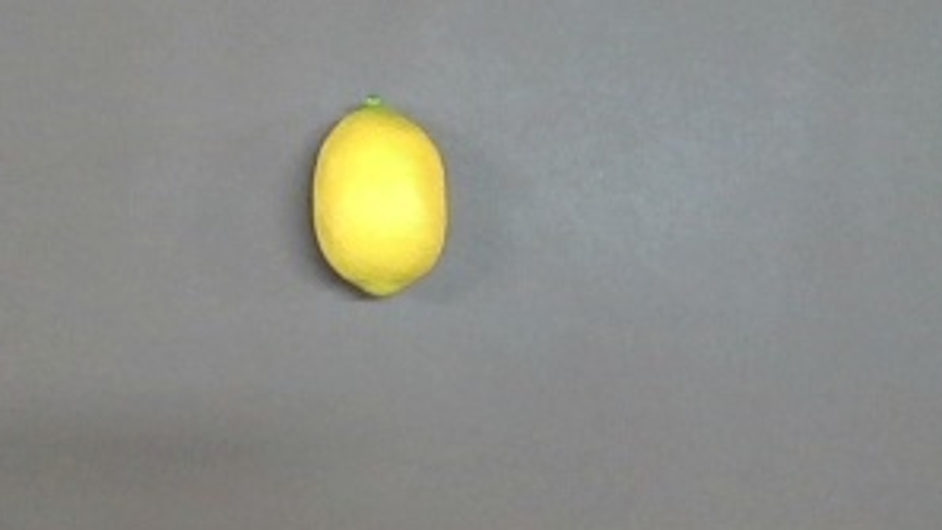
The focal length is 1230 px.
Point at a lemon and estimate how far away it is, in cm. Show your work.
Location: (382, 201)
Edge pixels: (380, 103), (380, 296)
Size in pixels = 296 − 103 = 193 px
Actual size ≈ 8.9 cm
Depth = focal length × actual size ÷ size in pixels = 1230 × 8.9 ÷ 193 = 56.7 cm
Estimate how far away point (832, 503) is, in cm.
62.0
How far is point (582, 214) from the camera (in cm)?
60.6
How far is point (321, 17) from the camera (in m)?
0.597
